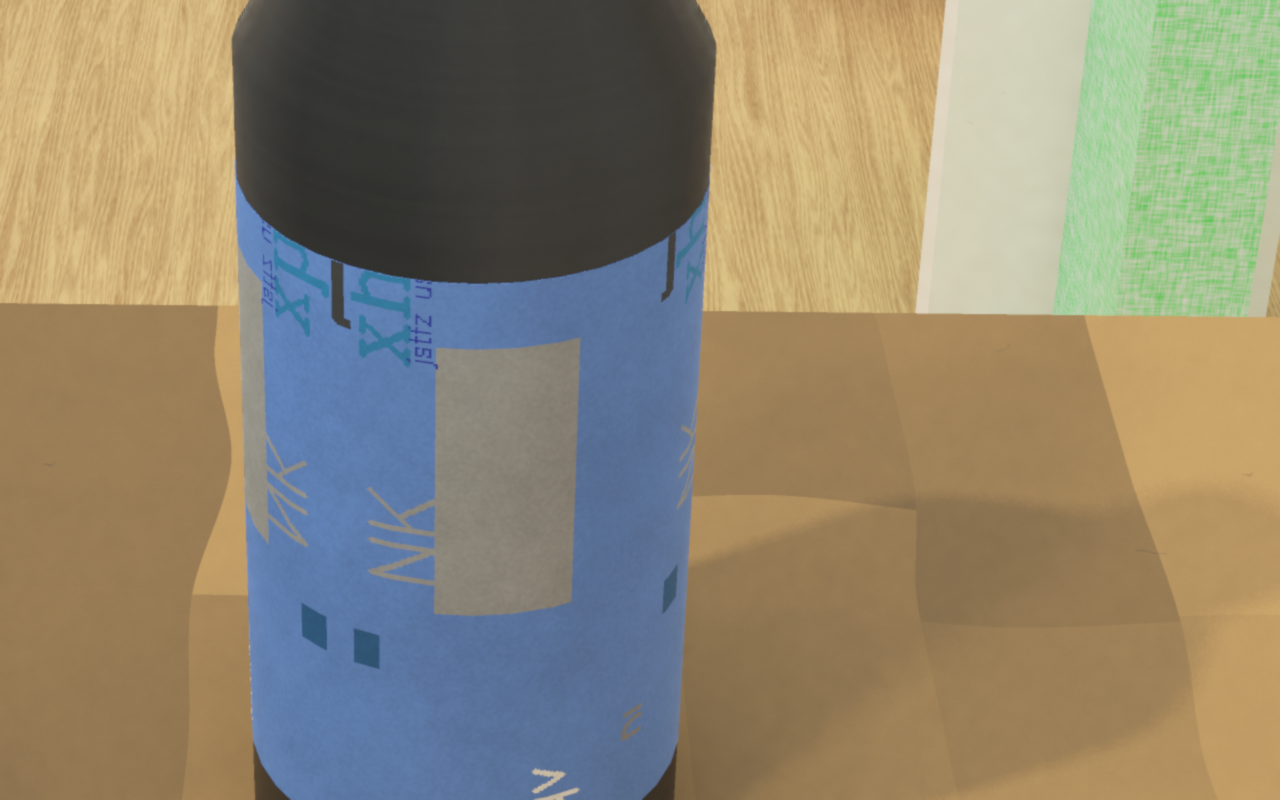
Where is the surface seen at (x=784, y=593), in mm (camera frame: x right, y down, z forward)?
(26, 35, 598)

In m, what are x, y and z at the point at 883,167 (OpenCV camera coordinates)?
(0.181, -0.172, 2.486)

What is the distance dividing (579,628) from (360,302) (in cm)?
6.4

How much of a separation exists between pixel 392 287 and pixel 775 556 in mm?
166

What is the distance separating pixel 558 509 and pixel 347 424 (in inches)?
1.29

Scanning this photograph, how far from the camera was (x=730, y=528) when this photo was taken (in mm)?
614

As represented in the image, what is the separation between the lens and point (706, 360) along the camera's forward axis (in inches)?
26.09

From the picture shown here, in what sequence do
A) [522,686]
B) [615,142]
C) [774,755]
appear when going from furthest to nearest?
1. [774,755]
2. [522,686]
3. [615,142]

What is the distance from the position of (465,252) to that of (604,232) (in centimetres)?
2.0

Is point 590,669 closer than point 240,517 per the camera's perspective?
Yes

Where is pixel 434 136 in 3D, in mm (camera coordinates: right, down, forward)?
(-27, -35, 446)

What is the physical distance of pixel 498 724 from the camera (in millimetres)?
499

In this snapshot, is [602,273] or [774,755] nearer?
[602,273]

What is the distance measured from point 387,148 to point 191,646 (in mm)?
158

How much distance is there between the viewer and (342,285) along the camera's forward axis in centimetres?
46.2

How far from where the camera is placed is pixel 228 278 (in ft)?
7.597

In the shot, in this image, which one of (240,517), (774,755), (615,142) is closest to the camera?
(615,142)

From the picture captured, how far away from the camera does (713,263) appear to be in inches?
92.84

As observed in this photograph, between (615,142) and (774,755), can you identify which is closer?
(615,142)

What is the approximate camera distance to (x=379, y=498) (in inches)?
18.83

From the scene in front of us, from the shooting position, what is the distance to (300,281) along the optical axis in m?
0.467

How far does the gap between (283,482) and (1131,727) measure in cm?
16.3

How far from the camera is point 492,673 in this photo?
49.3 centimetres
